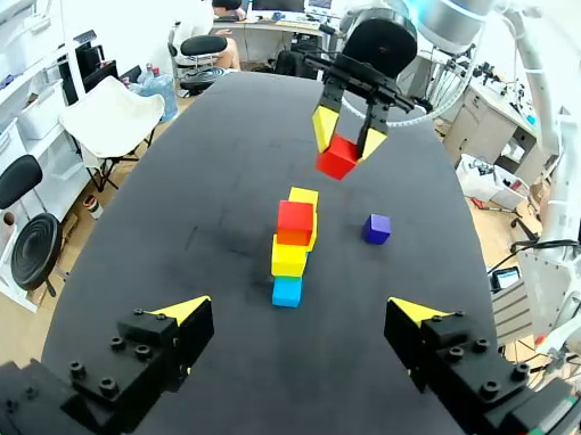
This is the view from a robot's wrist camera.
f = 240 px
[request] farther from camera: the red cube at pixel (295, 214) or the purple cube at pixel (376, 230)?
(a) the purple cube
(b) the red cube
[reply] (a)
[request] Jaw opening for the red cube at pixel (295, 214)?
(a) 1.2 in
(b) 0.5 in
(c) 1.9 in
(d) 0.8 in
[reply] (a)
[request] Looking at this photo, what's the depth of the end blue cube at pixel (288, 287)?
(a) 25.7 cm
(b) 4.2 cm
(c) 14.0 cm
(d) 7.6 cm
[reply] (a)
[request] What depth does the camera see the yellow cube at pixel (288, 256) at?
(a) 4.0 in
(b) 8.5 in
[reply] (b)
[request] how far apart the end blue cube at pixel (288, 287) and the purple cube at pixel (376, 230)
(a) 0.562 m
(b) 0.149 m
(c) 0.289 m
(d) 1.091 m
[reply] (b)
